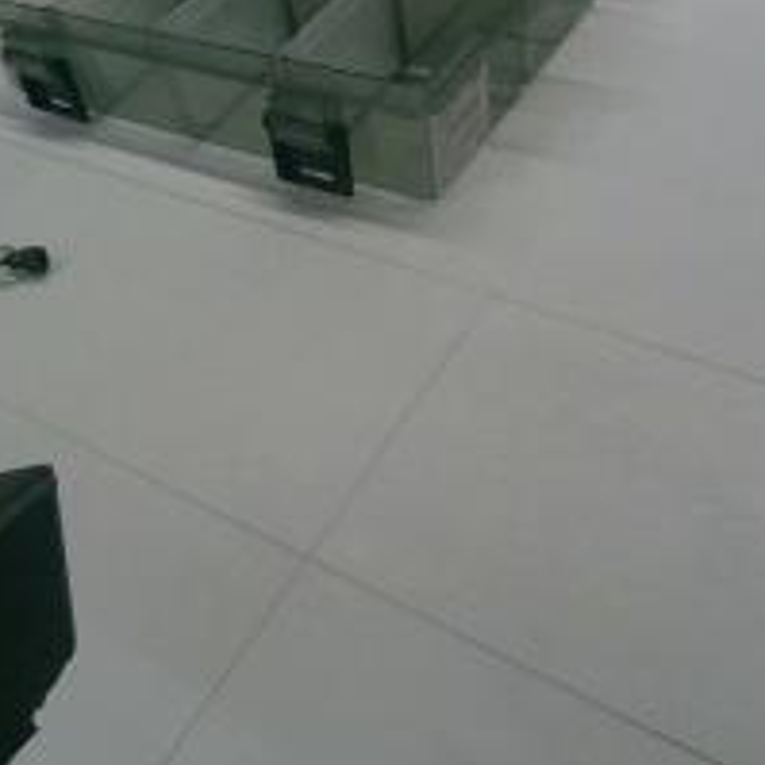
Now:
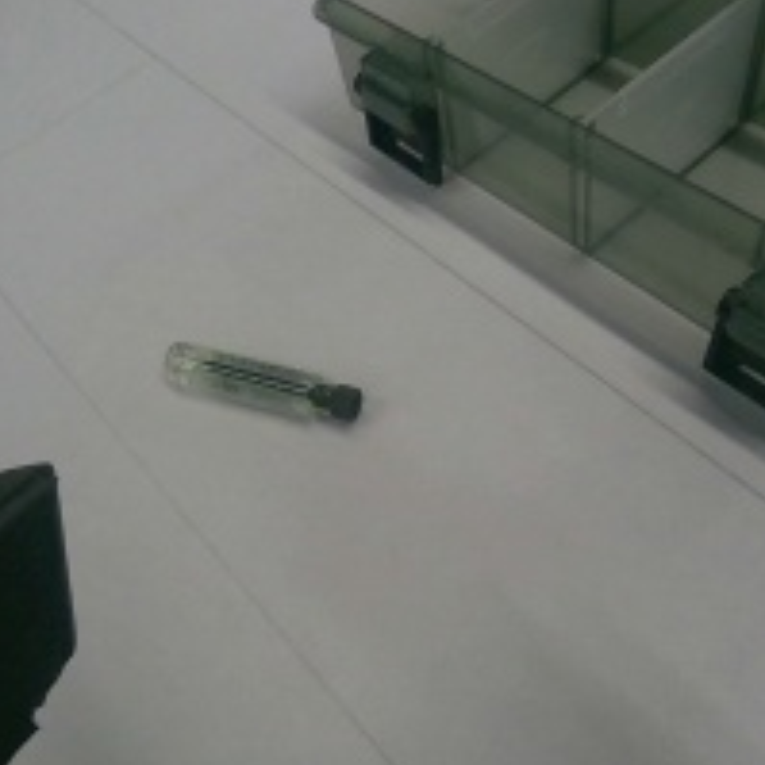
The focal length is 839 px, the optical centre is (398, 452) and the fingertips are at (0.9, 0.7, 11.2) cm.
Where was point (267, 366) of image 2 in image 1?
out of view
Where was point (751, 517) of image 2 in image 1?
[323, 255]
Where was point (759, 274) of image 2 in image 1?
[276, 91]
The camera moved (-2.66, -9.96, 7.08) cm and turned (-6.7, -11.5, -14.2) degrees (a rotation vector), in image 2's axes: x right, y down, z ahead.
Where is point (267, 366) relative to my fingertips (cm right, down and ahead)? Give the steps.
Same point in image 1: out of view, so can't triangulate
Depth by eye ≈ 20.5 cm
Right of the camera = (x − centre x) × depth ÷ focal length = (267 − 398) × 20.5 ÷ 839 = -3.2 cm
Down from the camera = (y − centre y) × depth ÷ focal length = (366 − 452) × 20.5 ÷ 839 = -2.1 cm
From the fingertips = (right, down, depth) − fingertips = (-3.2, -2.1, 20.5) − (0.9, 0.7, 11.2) = (-4.1, -2.8, 9.3) cm
Between the fingers? no
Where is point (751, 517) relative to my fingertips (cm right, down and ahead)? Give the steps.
Same point in image 1: (323, 255)
Lens distortion: small
With the camera's turn undone = (323, 255) rotated by (6.7, 11.5, 14.2) degrees = (556, 155)
Shift in y = 155 − 517 = -362 px
Pixels from centre = 155 − 452 = -297 px
Depth = (focal length × move down − pixels from centre × move ahead) ÷ shift = (839 × (-9.96) − (-297) × 7.08) ÷ (-362) = (-8356.44 − (-2102.76)) ÷ (-362) = -6253.68 ÷ (-362) = 17.3 cm
Right of the camera = (x − centre x) × depth ÷ focal length = (751 − 398) × 17.3 ÷ 839 = 7.3 cm
Down from the camera = (y − centre y) × depth ÷ focal length = (517 − 452) × 17.3 ÷ 839 = 1.3 cm
From the fingertips = (right, down, depth) − fingertips = (7.3, 1.3, 17.3) − (0.9, 0.7, 11.2) = (6.4, 0.6, 6.1) cm
Between the fingers? no
